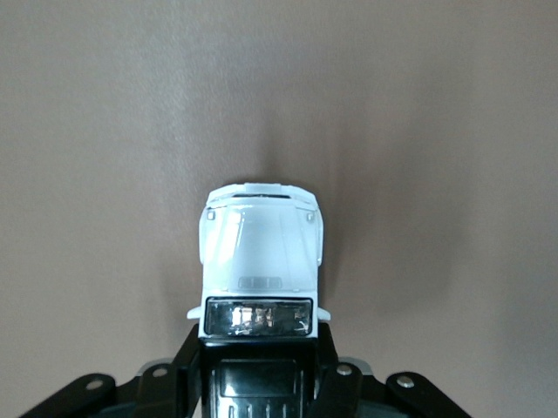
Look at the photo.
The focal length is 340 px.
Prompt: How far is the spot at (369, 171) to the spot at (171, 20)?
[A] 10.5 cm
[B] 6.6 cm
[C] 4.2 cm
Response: [A] 10.5 cm

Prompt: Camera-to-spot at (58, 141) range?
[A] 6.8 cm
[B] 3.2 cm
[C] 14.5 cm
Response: [C] 14.5 cm

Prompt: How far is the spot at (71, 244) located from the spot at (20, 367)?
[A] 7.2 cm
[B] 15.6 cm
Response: [A] 7.2 cm

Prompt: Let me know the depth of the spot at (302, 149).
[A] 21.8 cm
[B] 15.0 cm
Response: [B] 15.0 cm

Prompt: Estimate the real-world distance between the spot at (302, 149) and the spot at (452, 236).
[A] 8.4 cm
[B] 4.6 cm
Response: [A] 8.4 cm

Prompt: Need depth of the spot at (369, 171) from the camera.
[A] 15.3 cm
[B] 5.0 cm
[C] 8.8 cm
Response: [A] 15.3 cm

